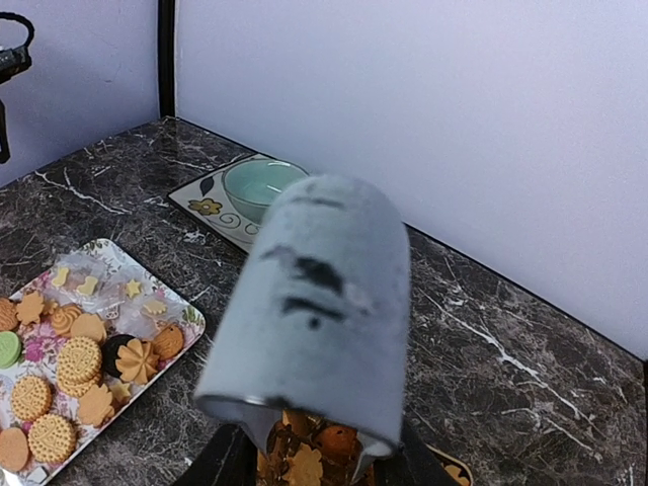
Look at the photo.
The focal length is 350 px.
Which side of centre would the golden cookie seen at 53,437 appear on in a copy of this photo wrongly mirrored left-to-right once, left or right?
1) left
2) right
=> 2
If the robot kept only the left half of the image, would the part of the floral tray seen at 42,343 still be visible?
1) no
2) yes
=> 2
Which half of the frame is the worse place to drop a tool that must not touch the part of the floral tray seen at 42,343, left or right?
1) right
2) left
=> 2
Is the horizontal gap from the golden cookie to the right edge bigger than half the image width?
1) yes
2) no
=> 1
